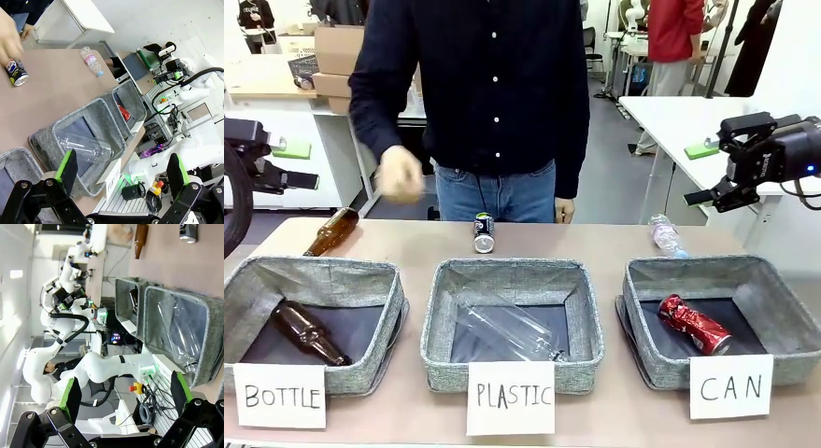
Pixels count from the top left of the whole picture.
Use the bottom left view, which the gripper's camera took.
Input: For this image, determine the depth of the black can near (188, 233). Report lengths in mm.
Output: 400 millimetres
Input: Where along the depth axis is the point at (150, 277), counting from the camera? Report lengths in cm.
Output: 72.4 centimetres
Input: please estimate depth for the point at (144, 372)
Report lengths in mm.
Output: 928 millimetres
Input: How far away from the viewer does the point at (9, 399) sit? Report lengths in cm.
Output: 285.2 centimetres
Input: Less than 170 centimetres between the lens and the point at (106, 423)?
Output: yes
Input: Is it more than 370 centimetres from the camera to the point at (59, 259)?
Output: yes
